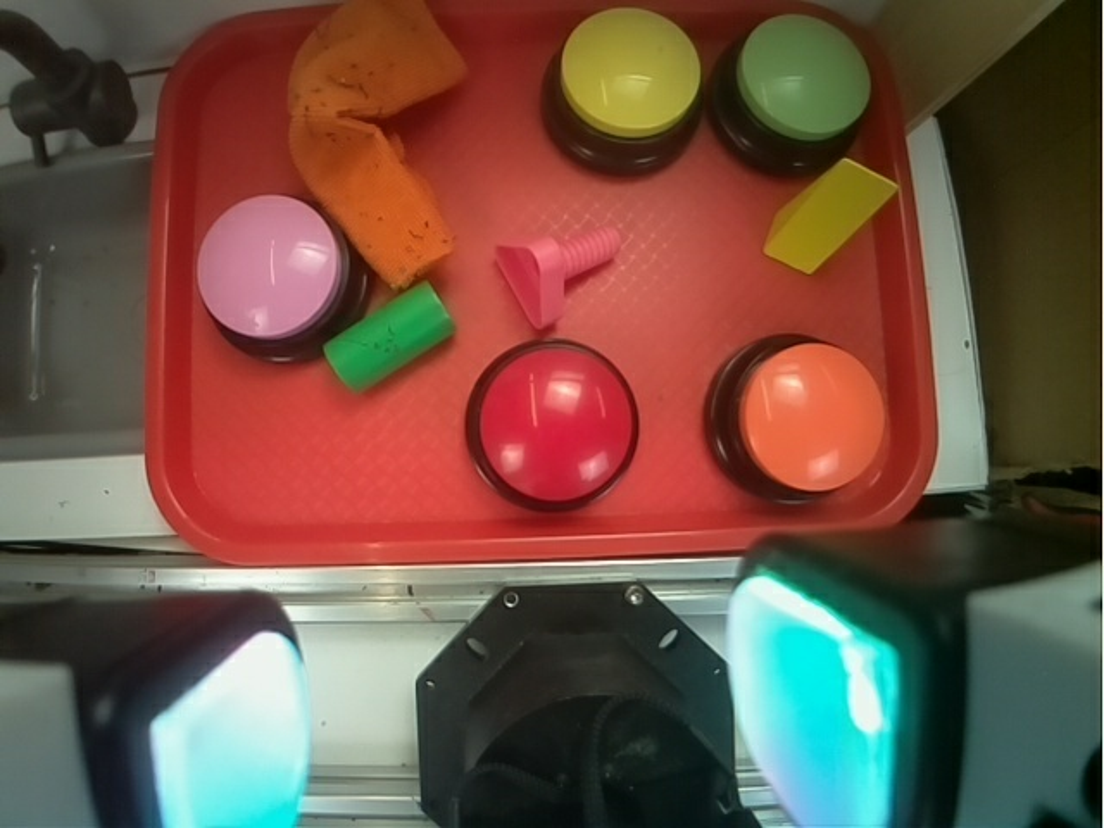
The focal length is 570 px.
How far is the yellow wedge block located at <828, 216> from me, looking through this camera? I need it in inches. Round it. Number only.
11
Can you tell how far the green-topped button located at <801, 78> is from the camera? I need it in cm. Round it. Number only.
28
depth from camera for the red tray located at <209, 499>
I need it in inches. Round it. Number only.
12
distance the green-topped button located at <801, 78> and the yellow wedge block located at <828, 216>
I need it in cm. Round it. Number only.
8
